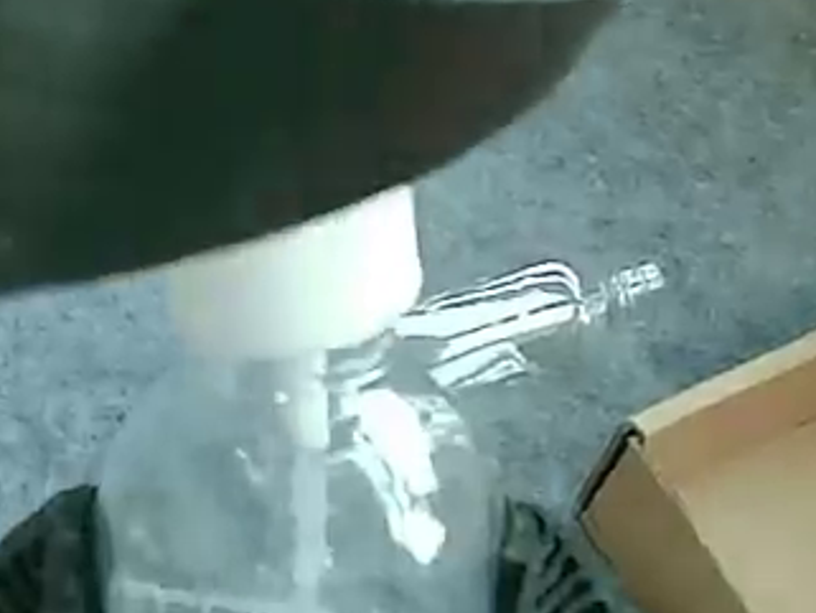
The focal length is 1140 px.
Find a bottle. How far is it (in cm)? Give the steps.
Pixel: (298, 504)
Opposite edges: (109, 570), (497, 548)
Size in the image = √((497 − 109)² + (570 − 548)²) = 389 px
True size ≈ 3.8 cm
Depth = focal length × true size / size in the image = 1140 × 3.8 / 389 = 11.1 cm
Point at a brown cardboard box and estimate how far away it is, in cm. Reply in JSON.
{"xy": [807, 512], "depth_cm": 28.2}
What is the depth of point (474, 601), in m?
0.114
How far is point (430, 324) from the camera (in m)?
0.305
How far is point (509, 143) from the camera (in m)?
0.352
